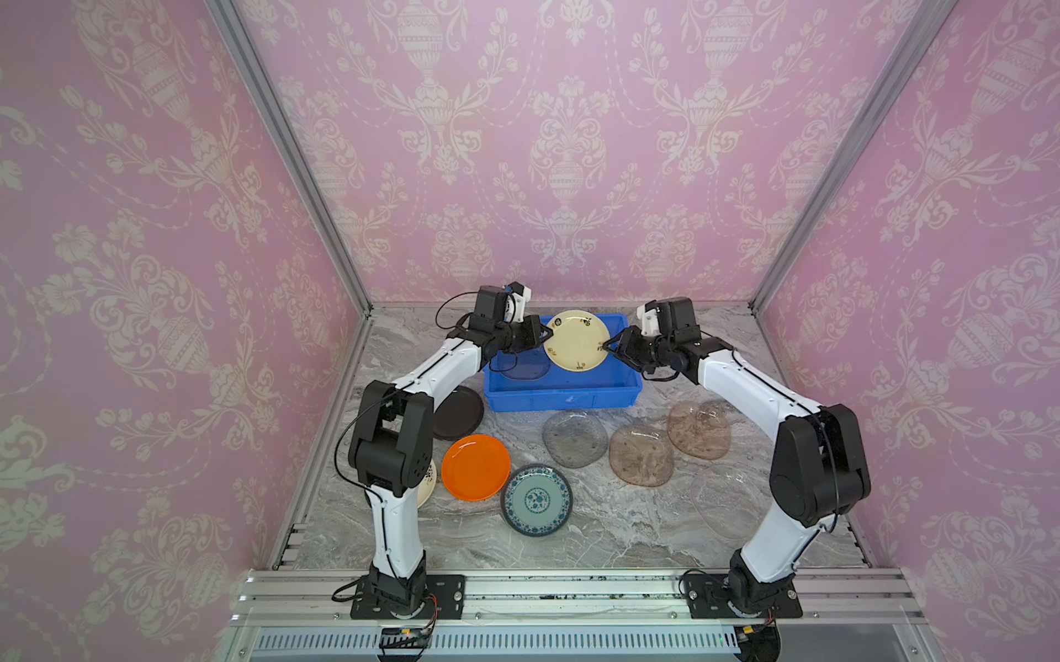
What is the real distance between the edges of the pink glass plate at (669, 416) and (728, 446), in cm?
14.3
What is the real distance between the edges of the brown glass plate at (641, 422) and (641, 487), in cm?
15.3
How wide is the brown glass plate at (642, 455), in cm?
15.4
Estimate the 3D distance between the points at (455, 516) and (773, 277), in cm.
104.6
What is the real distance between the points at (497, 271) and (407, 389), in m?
0.688
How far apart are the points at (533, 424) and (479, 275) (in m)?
0.471
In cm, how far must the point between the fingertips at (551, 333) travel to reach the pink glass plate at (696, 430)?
41.7
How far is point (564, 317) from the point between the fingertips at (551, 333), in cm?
4.9
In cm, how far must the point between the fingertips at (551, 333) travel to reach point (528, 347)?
10.8
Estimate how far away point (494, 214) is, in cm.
103.6
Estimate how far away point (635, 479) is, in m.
0.897
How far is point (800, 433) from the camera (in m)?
0.475
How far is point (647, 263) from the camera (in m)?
1.158
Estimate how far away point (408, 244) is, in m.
1.106
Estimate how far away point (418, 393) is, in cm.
54.1
